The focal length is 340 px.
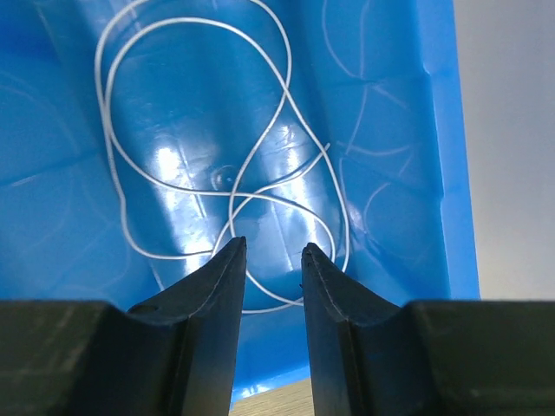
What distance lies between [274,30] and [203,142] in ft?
0.23

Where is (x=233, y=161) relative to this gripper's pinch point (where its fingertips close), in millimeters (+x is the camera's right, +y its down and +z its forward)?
(-24, -45, 49)

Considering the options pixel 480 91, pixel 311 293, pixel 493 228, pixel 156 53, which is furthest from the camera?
pixel 493 228

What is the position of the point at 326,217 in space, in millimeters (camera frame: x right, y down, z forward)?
(30, 6, 217)

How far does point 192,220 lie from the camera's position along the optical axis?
205mm

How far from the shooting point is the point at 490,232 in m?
0.23

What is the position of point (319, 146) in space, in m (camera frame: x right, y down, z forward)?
(0.024, -0.036, 0.200)

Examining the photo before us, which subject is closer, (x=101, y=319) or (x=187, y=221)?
(x=101, y=319)

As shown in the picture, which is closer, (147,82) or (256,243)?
(147,82)

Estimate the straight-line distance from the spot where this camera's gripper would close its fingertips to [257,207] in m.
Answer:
0.06

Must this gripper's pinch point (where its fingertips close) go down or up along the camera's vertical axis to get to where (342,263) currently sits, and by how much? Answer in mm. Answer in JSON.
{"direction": "down", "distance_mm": 20}

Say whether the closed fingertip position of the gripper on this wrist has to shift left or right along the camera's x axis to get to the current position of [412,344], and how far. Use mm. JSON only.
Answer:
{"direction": "right", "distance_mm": 17}

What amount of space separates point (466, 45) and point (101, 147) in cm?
21.3

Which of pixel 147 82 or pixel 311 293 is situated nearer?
pixel 311 293

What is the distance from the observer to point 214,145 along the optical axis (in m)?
0.19

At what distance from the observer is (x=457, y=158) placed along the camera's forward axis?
11.3cm

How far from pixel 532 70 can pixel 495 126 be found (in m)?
0.04

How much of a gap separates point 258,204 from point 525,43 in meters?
0.18

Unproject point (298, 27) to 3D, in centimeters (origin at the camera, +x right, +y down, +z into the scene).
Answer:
(1.1, -9.7, 18.2)

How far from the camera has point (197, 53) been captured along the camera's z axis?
179mm

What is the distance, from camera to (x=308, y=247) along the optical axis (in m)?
0.13

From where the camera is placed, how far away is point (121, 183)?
193 mm

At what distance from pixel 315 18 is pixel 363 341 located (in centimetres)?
17.5

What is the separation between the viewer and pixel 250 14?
0.582 feet

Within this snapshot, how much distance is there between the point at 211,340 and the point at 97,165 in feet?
0.48

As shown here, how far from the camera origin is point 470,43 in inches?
7.56

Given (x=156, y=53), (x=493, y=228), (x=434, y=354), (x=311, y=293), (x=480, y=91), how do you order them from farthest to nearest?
(x=493, y=228) > (x=480, y=91) > (x=156, y=53) > (x=311, y=293) > (x=434, y=354)
